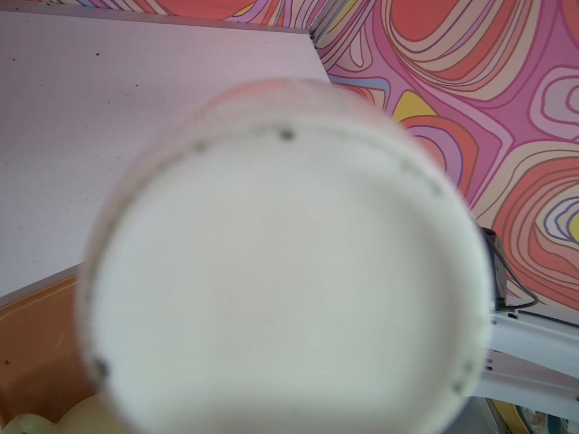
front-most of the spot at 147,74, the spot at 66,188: the spot at 66,188
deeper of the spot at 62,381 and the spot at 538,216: the spot at 538,216
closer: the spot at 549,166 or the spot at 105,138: the spot at 105,138
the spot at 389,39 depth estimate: 0.595 metres
